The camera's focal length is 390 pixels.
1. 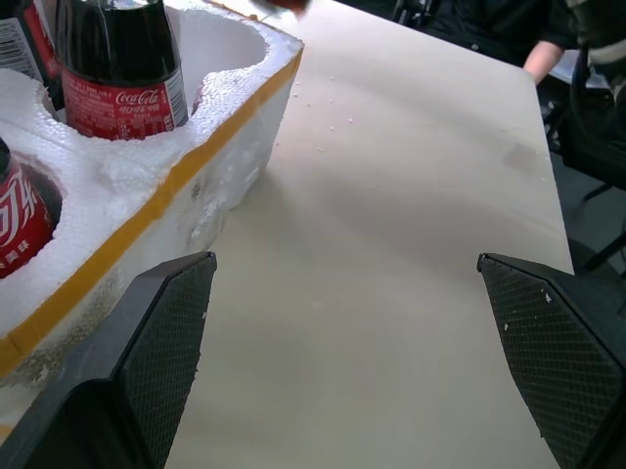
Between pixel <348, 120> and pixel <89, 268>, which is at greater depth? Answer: Between pixel <89, 268> and pixel <348, 120>, the one that lies farther from the camera is pixel <348, 120>.
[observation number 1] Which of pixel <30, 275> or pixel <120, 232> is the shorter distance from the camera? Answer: Looking at pixel <30, 275> and pixel <120, 232>, what sits nearer the lens is pixel <30, 275>.
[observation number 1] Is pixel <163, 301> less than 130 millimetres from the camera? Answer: Yes.
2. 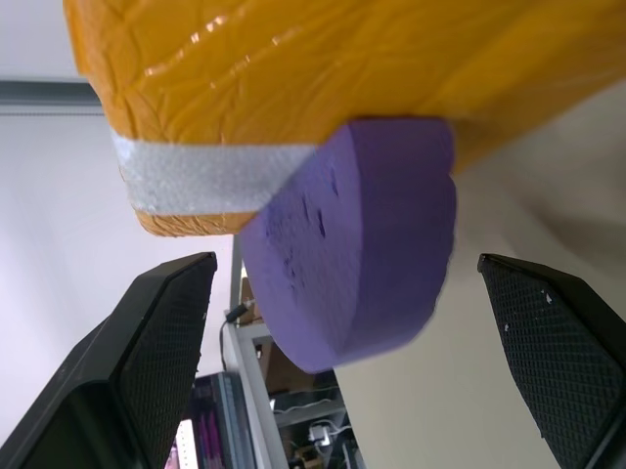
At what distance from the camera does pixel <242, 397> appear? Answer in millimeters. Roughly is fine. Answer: The camera depth at pixel <242, 397> is 830 millimetres.
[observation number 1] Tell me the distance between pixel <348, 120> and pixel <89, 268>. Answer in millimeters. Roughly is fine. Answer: The distance separating pixel <348, 120> and pixel <89, 268> is roughly 310 millimetres.
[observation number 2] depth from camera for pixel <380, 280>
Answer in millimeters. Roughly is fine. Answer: From the look of it, pixel <380, 280> is 74 millimetres from the camera.
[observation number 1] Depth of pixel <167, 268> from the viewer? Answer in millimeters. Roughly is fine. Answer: The image puts pixel <167, 268> at a depth of 83 millimetres.
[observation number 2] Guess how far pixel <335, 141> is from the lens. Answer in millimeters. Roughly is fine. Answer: The depth of pixel <335, 141> is 71 millimetres.
